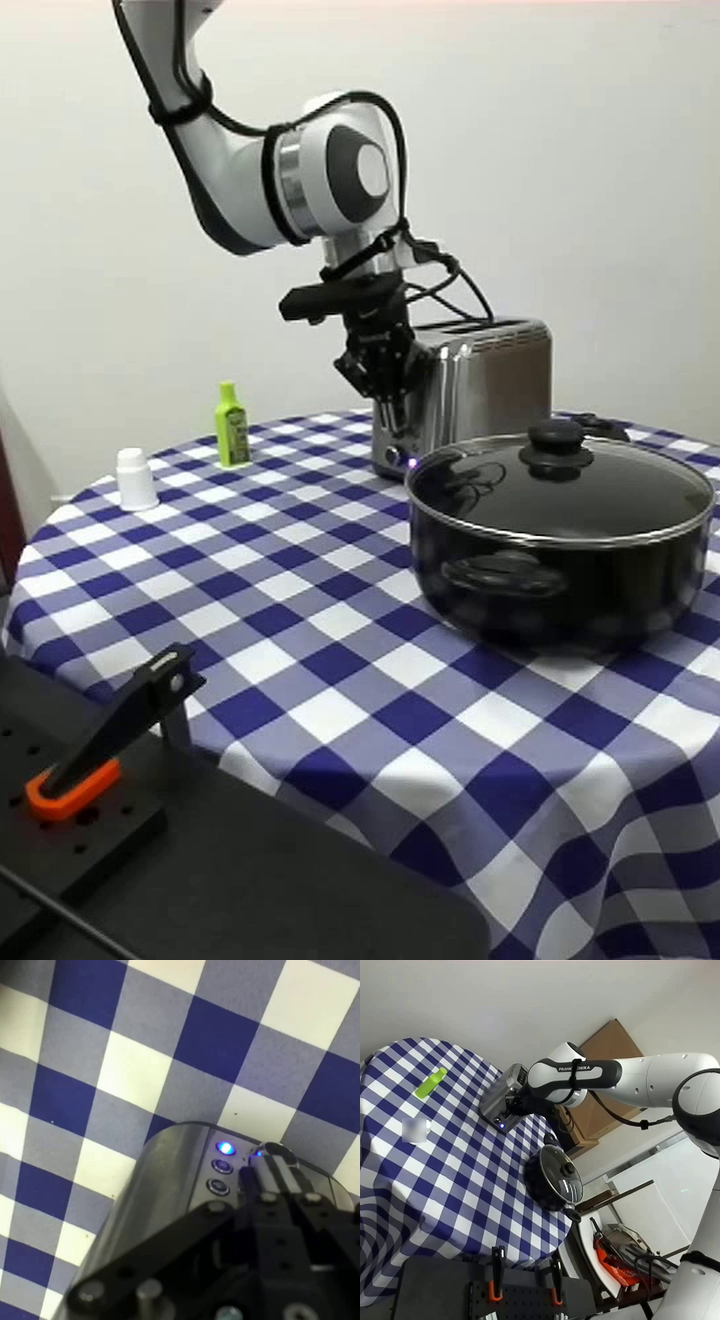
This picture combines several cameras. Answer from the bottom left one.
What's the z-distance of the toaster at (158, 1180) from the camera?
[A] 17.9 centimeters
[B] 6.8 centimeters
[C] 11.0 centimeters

A

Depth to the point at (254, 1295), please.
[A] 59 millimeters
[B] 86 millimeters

B

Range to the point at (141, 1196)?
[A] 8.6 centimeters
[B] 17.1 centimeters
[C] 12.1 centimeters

B

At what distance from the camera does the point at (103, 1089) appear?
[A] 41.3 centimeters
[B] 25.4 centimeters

B

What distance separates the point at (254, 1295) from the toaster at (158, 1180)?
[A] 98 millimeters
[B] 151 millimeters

A

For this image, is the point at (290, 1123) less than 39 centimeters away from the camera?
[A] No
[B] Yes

B

